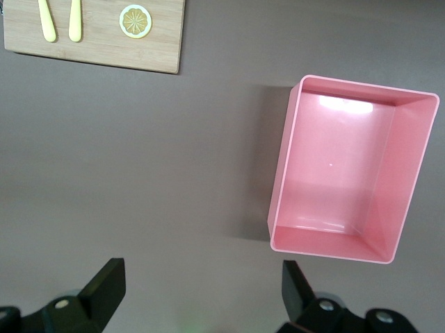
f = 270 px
Describe the move, relative to the hand, that would put the fingertips at the bin near (282, 167). In m, please.
0.122 m to the right, 0.020 m up and 0.345 m forward in the hand's frame.
